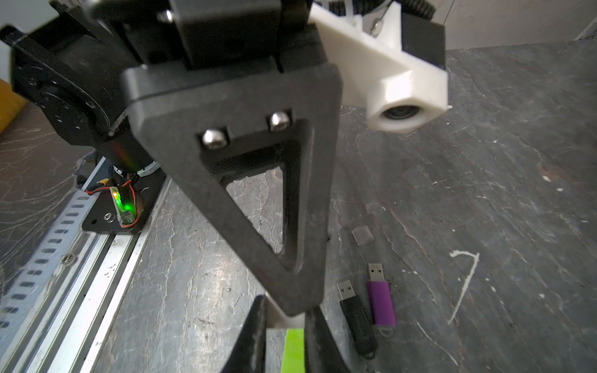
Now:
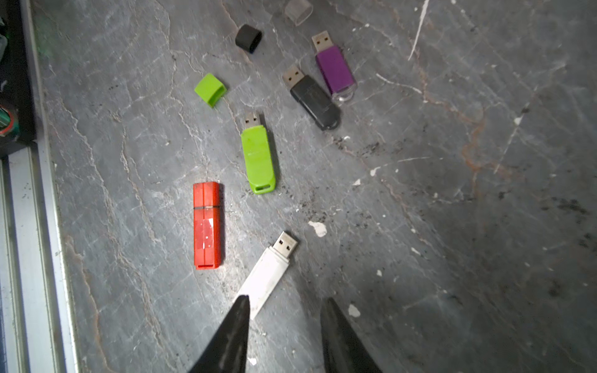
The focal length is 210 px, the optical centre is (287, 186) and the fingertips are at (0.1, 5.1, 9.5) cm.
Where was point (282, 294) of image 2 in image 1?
out of view
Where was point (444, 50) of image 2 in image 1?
[483, 332]
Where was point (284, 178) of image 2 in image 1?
out of view
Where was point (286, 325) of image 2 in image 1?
out of view
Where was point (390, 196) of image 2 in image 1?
out of view
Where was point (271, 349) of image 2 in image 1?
out of view
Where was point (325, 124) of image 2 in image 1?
[362, 351]
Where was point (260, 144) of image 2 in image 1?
[300, 341]
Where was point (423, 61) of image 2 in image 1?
[462, 332]
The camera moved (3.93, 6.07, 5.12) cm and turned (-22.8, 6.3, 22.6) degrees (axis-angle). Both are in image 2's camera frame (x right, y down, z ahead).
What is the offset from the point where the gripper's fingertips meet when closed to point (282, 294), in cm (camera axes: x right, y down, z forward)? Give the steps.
Same point in image 1: out of view, so can't triangulate
Estimated depth ~ 14.0 cm
Right of the camera ~ -0.3 cm
Down from the camera ~ 6.7 cm
From the fingertips = (right, down, depth) - fingertips = (-0.3, 6.7, 14.0) - (0.1, 5.1, 9.5) = (-0.4, 1.6, 4.5) cm
Would the fingertips close on that exact spot? no
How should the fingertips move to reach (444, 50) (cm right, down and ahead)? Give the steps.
Same point in image 1: (483, 332)
Lens distortion: small, but non-square pixels can throw off triangulation
Estimated depth ~ 14.8 cm
Right of the camera ~ 11.1 cm
Down from the camera ~ -9.0 cm
From the fingertips = (right, down, depth) - fingertips = (11.1, -9.0, 14.8) - (0.1, 5.1, 9.5) = (11.0, -14.1, 5.3) cm
Would the fingertips close on that exact spot? no
